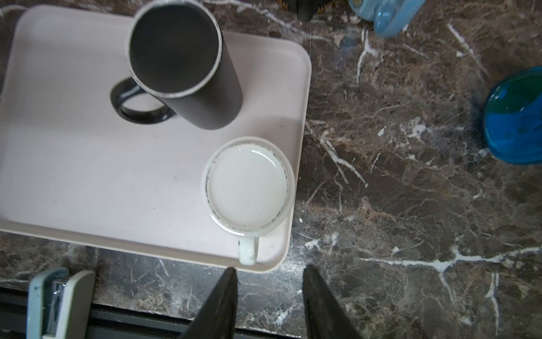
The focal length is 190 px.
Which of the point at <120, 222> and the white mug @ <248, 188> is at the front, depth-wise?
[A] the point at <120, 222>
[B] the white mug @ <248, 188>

B

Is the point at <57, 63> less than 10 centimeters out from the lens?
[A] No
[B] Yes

A

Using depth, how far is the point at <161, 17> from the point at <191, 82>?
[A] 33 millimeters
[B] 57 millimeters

B

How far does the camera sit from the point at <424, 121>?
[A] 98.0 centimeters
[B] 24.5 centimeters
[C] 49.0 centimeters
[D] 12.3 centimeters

B

